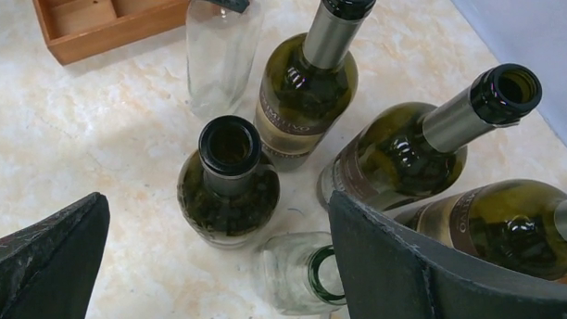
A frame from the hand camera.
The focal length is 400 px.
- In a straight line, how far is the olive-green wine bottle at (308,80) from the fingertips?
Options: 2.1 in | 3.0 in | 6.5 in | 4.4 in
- 6.5 in
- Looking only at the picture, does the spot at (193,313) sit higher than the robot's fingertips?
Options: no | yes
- no
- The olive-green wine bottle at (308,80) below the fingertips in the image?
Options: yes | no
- no
